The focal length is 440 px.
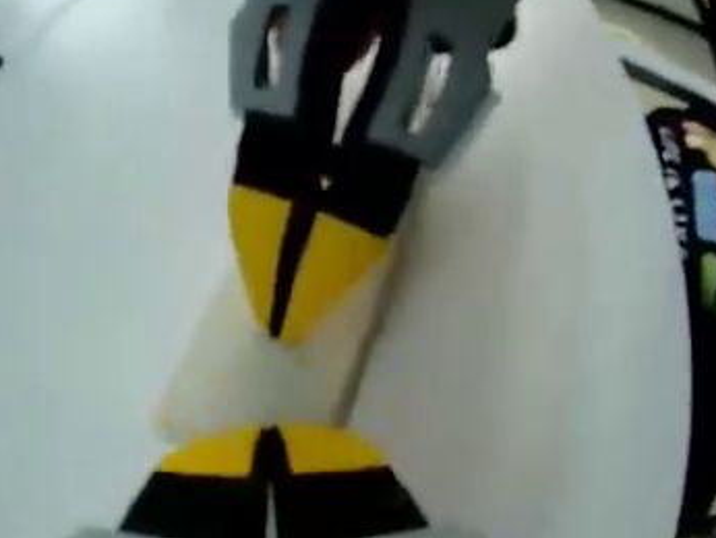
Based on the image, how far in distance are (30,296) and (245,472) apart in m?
0.180

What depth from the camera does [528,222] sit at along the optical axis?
0.205 m

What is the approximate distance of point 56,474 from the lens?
5.61 inches

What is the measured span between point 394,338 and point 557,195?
11.8 cm

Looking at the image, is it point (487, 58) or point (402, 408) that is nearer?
point (487, 58)

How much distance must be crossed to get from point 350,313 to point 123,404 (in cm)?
10.6

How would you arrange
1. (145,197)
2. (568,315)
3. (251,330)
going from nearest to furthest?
(251,330), (568,315), (145,197)

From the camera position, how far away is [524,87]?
0.254 m

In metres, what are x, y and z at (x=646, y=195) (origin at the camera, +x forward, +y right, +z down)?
(0.213, 0.174, -0.038)

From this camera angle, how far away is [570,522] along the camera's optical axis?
139 millimetres

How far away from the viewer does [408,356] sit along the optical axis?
17.4 cm

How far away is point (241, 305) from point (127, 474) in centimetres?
8.9

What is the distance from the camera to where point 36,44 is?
320 mm

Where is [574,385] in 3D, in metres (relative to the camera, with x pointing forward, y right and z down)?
(0.166, 0.095, 0.051)

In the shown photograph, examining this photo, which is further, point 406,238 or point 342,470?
point 406,238

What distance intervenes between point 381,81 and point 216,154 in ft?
0.491

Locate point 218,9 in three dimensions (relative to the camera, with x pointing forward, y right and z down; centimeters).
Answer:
(31.3, -11.3, -22.5)

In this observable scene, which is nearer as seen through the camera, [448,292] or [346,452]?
[346,452]

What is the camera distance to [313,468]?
85 millimetres

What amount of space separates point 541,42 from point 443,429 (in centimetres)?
28.4

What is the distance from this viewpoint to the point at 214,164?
0.224m

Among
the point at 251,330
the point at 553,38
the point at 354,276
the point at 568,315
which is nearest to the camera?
the point at 354,276

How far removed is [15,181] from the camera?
22.4cm
